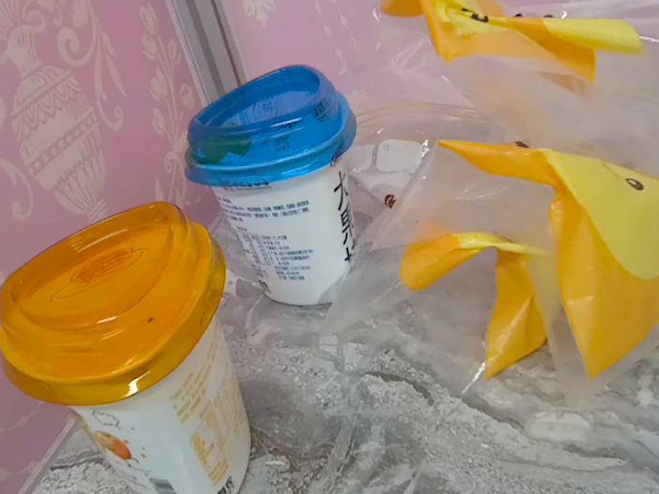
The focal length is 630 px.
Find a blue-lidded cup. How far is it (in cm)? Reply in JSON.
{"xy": [273, 137], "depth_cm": 31.6}
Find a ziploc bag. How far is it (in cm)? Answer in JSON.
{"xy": [614, 219], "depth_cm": 23.5}
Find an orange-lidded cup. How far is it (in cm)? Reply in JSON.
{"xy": [112, 342], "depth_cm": 21.7}
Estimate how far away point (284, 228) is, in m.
0.341
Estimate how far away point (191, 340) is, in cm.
22.6
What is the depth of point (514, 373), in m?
0.289
